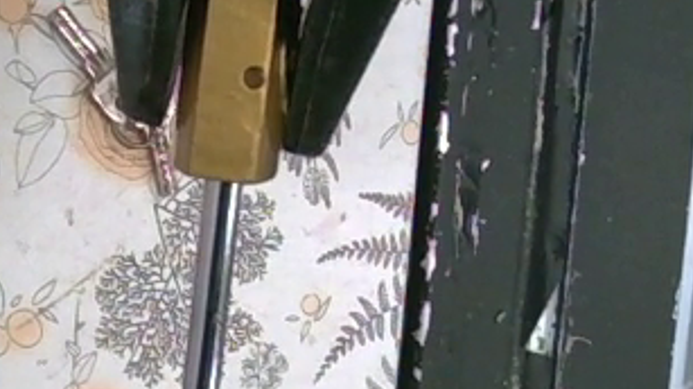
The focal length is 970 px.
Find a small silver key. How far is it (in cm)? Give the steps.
Position in the image: (64, 26)
Endpoints: (54, 12), (173, 180)
Apparent span = √((173 - 54)² + (180 - 12)²) = 206 px
Actual span ≈ 6.6 cm
Distance from the camera = focal length × actual span / apparent span = 970 × 6.6 / 206 = 31.1 cm
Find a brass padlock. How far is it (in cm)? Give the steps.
Position in the image: (244, 16)
Endpoints: (186, 45), (289, 58)
Apparent span = √((289 - 186)² + (58 - 45)²) = 104 px
Actual span ≈ 1.1 cm
Distance from the camera = focal length × actual span / apparent span = 970 × 1.1 / 104 = 10.3 cm
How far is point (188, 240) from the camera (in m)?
0.33
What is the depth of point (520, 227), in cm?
37.4
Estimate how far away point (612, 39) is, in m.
0.38
